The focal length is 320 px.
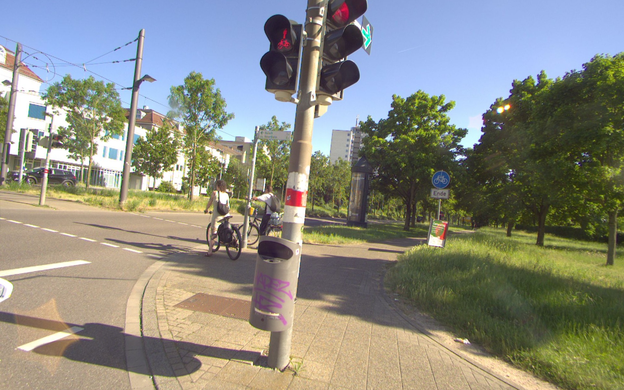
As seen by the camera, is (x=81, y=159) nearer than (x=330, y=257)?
No

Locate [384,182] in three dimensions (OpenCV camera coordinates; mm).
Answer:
(6150, -1752, 27617)

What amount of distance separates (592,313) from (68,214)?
14933mm

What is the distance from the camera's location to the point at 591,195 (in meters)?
17.0

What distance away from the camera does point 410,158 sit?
78.1 ft

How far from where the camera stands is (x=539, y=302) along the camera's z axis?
5459mm

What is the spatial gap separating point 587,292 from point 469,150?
2616 centimetres

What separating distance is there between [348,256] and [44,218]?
948cm

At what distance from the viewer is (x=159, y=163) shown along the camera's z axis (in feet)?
160

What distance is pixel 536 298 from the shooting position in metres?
5.68

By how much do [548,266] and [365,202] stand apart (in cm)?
1314

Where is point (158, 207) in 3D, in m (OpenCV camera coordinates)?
(-8.65, 0.19, 17.93)

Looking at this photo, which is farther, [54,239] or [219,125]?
[219,125]

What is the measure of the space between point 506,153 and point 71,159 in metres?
46.4

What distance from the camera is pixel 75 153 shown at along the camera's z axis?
1524 inches

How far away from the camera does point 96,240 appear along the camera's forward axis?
25.3 feet

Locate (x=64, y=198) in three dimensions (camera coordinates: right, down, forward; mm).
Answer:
(-13467, -272, 17321)

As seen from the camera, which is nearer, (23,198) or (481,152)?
(23,198)

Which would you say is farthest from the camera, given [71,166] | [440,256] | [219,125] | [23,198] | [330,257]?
[71,166]

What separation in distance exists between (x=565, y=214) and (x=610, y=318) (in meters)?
19.5

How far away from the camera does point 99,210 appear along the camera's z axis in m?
14.3

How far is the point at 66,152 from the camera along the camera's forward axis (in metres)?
45.3

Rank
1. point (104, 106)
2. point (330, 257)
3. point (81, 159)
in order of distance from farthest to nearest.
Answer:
point (81, 159)
point (104, 106)
point (330, 257)
